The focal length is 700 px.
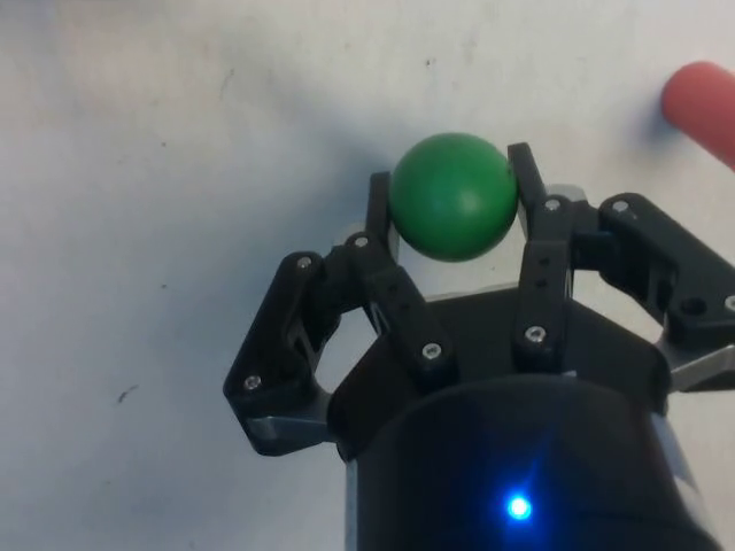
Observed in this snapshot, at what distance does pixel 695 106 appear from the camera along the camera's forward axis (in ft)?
0.918

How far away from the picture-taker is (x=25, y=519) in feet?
1.337

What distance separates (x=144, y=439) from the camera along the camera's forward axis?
15.01 inches

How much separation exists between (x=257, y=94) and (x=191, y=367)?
148 mm

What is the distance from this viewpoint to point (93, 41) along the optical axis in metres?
0.264

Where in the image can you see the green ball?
(454, 195)

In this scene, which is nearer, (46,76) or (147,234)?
(46,76)

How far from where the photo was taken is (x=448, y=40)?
27.7cm

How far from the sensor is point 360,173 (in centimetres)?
30.5

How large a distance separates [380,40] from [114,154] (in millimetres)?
118

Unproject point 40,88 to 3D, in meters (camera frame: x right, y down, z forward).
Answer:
(-0.127, -0.077, 0.271)

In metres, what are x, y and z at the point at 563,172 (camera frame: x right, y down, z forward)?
(0.087, -0.052, 0.316)

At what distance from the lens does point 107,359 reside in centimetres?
34.8

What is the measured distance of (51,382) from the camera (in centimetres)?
35.3

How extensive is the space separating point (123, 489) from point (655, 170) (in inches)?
12.95

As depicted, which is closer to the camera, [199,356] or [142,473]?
[199,356]

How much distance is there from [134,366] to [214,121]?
138 millimetres

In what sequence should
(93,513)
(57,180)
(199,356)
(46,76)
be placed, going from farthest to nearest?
1. (93,513)
2. (199,356)
3. (57,180)
4. (46,76)
